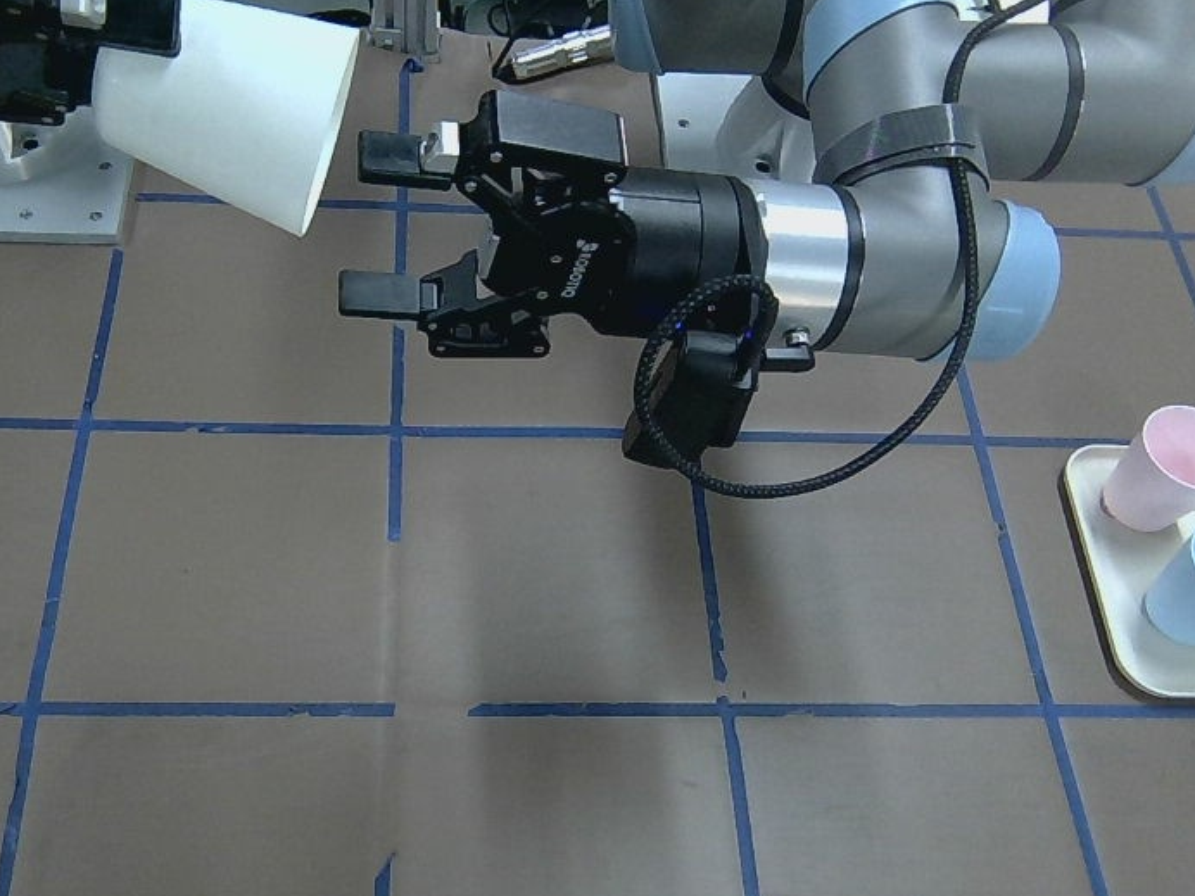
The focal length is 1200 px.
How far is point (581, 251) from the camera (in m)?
0.52
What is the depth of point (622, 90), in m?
1.18
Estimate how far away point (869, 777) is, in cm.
84.1
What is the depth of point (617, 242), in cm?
51.5
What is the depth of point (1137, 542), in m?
0.94
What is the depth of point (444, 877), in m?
0.80
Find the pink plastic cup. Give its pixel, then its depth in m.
(1182, 458), 0.939 m
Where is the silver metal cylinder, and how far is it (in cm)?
(574, 49), 117.9 cm
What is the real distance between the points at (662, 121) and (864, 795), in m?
0.66
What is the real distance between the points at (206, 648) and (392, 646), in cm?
13.5
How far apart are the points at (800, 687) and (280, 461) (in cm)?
43.3
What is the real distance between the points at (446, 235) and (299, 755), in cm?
49.7
